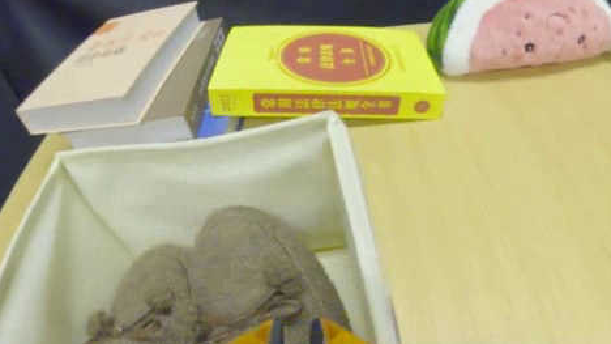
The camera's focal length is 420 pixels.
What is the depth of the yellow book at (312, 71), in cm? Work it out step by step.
Physical span ≈ 26.5 cm
Opposite edges: (214, 70), (436, 73)
Apparent span = √((436 − 214)² + (73 − 70)²) = 222 px
Depth = focal length × physical span ÷ apparent span = 420 × 26.5 ÷ 222 = 50.1 cm
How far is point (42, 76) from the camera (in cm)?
79.7
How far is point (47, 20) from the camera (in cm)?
73.9
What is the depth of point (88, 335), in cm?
21.7
